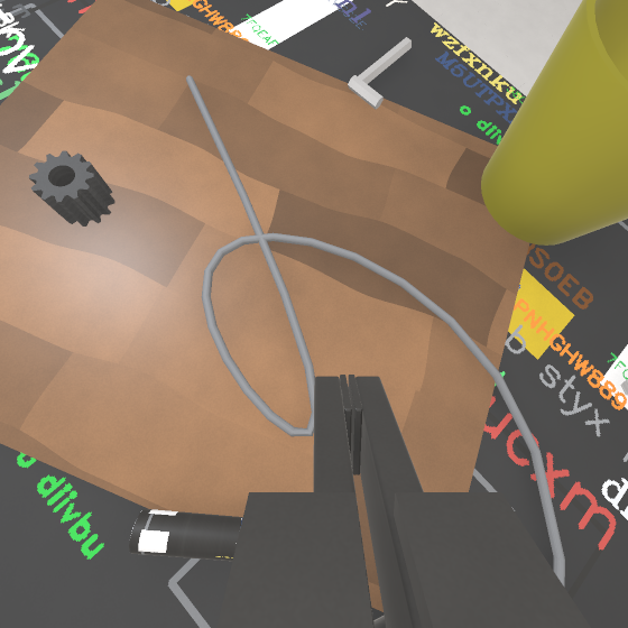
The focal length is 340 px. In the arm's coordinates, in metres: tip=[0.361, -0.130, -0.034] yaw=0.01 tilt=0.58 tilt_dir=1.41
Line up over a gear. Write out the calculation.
Gear: at (76, 195)
Where the gripper would land: (328, 405)
Error right in the picture ≈ -0.112 m
Error up in the picture ≈ 0.087 m
Picture right, in the arm's axes = (cos(yaw), sin(yaw)) = (cos(0.01), sin(0.01)) = (1.000, 0.010)
Picture up, in the arm's axes = (-sin(yaw), cos(yaw)) = (-0.010, 1.000)
Move = error right × picture right + error up × picture up = -0.112 × (1.000, 0.010) + 0.087 × (-0.010, 1.000) = (-0.113, 0.086) m
Target = tip + move = (0.361, -0.130) + (-0.113, 0.086) = (0.248, -0.044) m
Length of the move = √((-0.113)² + 0.086²) = 0.142 m
Already lined up (within 0.02 m)? 0.142 ≥ 0.02, so no
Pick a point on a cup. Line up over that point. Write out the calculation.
Cup: at (569, 137)
Where the gripper would land: (328, 405)
Error right in the picture ≈ 0.085 m
Error up in the picture ≈ 0.097 m
Picture right, in the arm's axes = (cos(yaw), sin(yaw)) = (cos(0.01), sin(0.01)) = (1.000, 0.010)
Picture up, in the arm's axes = (-sin(yaw), cos(yaw)) = (-0.010, 1.000)
Move = error right × picture right + error up × picture up = 0.085 × (1.000, 0.010) + 0.097 × (-0.010, 1.000) = (0.084, 0.098) m
Target = tip + move = (0.361, -0.130) + (0.084, 0.098) = (0.445, -0.032) m
Length of the move = √(0.084² + 0.098²) = 0.129 m
Already lined up (within 0.02 m)? 0.129 ≥ 0.02, so no
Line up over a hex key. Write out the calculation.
Hex key: at (373, 72)
Where the gripper would land: (328, 405)
Error right in the picture ≈ 0.029 m
Error up in the picture ≈ 0.191 m
Picture right, in the arm's axes = (cos(yaw), sin(yaw)) = (cos(0.01), sin(0.01)) = (1.000, 0.010)
Picture up, in the arm's axes = (-sin(yaw), cos(yaw)) = (-0.010, 1.000)
Move = error right × picture right + error up × picture up = 0.029 × (1.000, 0.010) + 0.191 × (-0.010, 1.000) = (0.027, 0.191) m
Target = tip + move = (0.361, -0.130) + (0.027, 0.191) = (0.388, 0.061) m
Length of the move = √(0.027² + 0.191²) = 0.193 m
Already lined up (within 0.02 m)? 0.193 ≥ 0.02, so no
